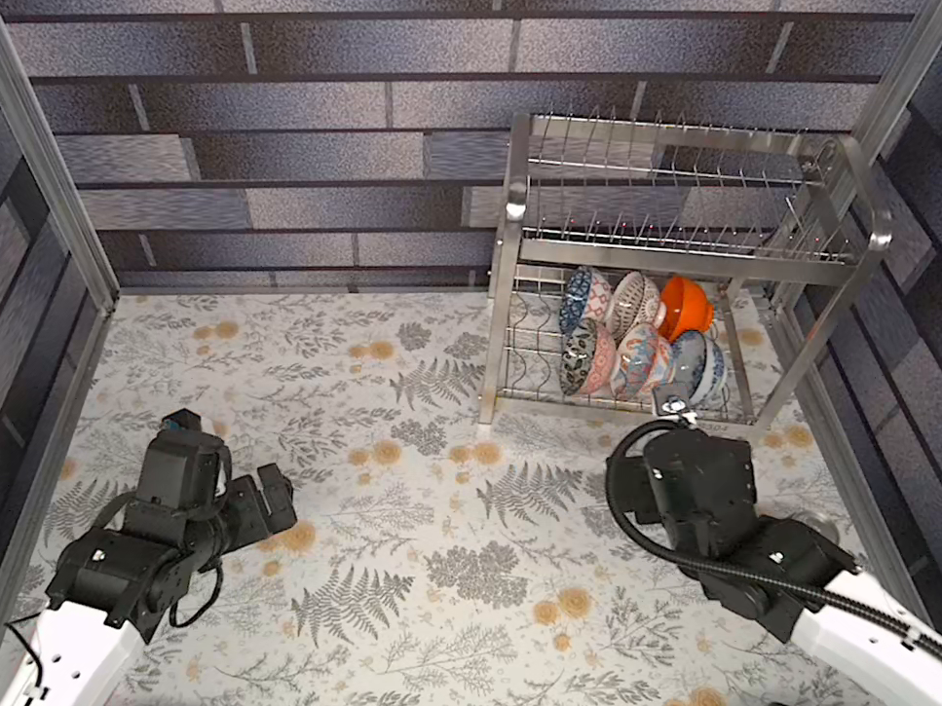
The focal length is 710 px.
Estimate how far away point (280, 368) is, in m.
1.136
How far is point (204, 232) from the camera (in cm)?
118.1
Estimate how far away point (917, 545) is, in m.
0.934
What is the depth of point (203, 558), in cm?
61.4
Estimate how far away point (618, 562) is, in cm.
92.7
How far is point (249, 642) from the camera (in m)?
0.864
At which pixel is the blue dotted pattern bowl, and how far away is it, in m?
(579, 287), 1.161 m
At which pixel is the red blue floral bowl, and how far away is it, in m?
(641, 366), 1.079 m
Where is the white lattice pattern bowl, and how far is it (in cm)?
(626, 299), 115.8 cm
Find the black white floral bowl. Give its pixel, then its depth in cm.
(576, 347), 109.4 cm
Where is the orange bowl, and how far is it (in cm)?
(686, 307), 106.2 cm
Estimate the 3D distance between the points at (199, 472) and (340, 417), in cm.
48.8
